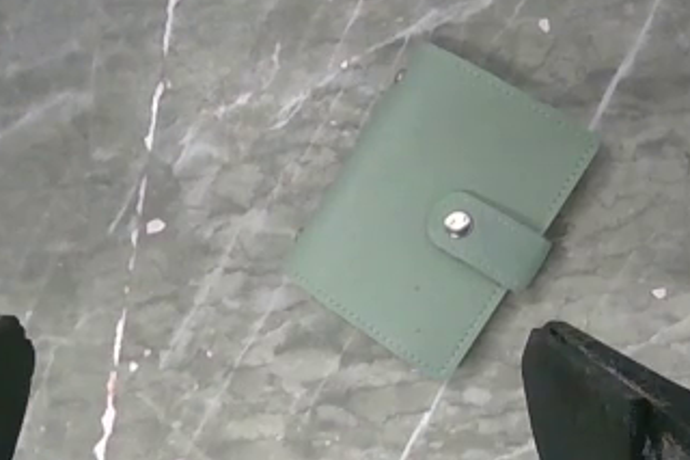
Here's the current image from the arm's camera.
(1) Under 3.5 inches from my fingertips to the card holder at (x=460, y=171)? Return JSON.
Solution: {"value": false}
